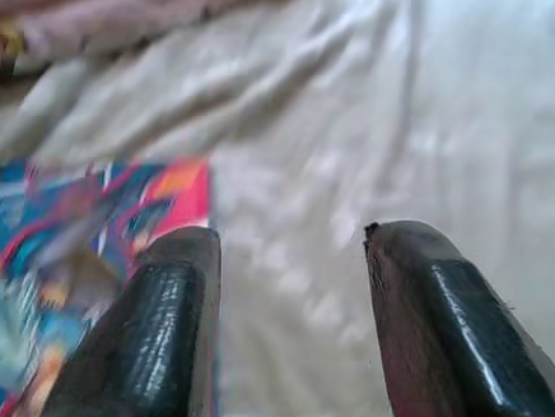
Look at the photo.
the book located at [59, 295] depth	334 mm
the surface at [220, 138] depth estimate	424 mm
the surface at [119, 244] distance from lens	355 mm
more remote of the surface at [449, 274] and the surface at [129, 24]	The surface at [129, 24]
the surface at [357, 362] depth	329 mm
